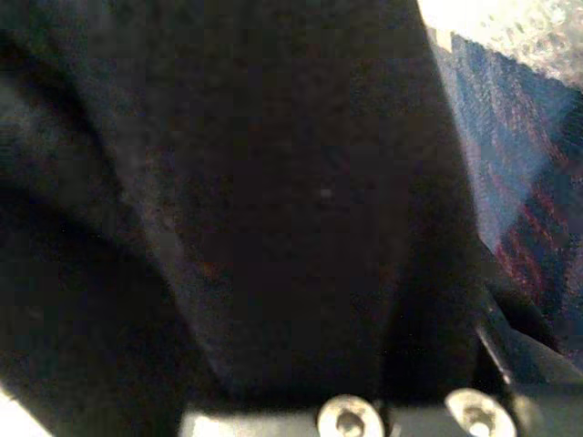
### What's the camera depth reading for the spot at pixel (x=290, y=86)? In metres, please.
0.079 m

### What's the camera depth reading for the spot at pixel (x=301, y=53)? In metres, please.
0.076 m

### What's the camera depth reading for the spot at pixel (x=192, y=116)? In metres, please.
0.077 m

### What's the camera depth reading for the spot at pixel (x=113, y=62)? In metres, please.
0.065 m

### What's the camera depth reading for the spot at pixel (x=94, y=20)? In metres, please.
0.061 m

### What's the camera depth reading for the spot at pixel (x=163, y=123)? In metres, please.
0.068 m

